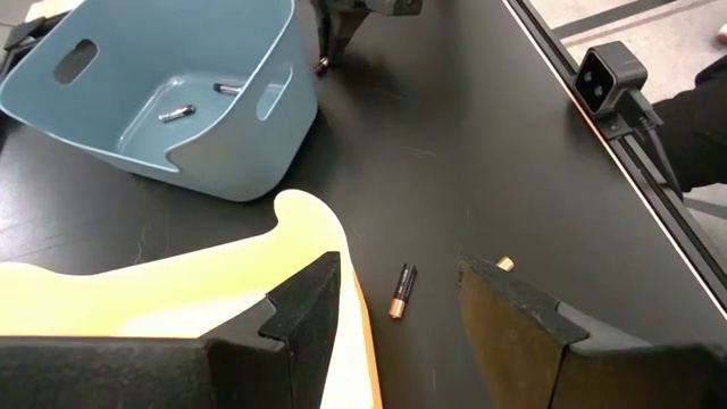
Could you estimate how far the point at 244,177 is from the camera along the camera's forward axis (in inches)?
13.86

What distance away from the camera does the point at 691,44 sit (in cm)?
145.9

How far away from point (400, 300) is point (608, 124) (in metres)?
0.268

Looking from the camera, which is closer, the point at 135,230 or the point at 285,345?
the point at 285,345

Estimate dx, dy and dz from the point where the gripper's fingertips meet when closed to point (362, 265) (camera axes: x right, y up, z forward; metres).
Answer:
(-0.014, -0.033, 0.231)

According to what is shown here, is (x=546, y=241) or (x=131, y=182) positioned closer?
(x=546, y=241)

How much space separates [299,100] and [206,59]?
177mm

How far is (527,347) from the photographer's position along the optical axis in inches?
2.67

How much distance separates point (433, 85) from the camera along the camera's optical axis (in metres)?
0.444

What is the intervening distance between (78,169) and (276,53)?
37.1cm

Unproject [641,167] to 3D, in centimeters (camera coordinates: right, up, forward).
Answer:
(25.1, 3.8, 33.3)

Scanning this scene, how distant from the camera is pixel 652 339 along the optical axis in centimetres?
26.6

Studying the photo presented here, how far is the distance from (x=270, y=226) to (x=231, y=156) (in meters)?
0.094

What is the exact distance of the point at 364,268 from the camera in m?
0.339

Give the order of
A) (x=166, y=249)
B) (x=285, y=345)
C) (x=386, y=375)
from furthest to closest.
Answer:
1. (x=166, y=249)
2. (x=386, y=375)
3. (x=285, y=345)

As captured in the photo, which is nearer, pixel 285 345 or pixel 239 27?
pixel 285 345

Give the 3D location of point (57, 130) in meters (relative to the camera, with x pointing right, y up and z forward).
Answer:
(-0.315, 0.080, 0.370)

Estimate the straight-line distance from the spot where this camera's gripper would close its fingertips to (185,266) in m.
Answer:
0.234

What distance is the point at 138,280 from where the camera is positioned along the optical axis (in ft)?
0.947

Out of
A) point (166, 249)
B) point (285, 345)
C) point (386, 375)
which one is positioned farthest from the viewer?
point (166, 249)

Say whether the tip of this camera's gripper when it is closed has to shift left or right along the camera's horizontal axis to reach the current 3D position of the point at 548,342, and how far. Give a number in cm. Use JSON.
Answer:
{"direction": "right", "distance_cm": 2.0}

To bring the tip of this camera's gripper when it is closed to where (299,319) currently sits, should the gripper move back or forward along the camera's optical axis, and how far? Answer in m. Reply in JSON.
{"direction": "back", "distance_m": 0.044}

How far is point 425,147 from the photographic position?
1.306 ft

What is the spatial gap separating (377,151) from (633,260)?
256mm

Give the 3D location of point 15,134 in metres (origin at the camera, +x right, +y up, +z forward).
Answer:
(-0.541, 0.114, 0.561)

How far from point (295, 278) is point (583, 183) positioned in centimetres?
33.8

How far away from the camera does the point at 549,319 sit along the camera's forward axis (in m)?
0.066
